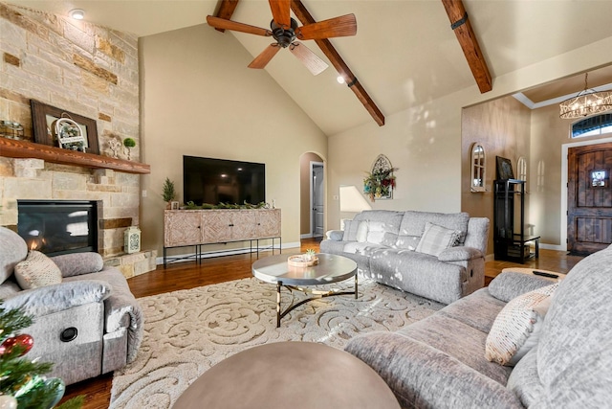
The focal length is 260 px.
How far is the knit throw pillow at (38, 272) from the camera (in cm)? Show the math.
Endpoints: (13, 271), (61, 271)
Real size: about 30.3 cm
Apparent size = 61 - 13 = 48 px
Depth = focal length * real size / apparent size = 260 * 30.3 / 48 = 164.1 cm
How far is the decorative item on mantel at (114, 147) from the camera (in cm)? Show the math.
Endpoints: (113, 136), (117, 158)
Real size: about 31.2 cm
Apparent size = sqrt((117 - 113)^2 + (158 - 136)^2) = 22 px
Depth = focal length * real size / apparent size = 260 * 31.2 / 22 = 368.7 cm
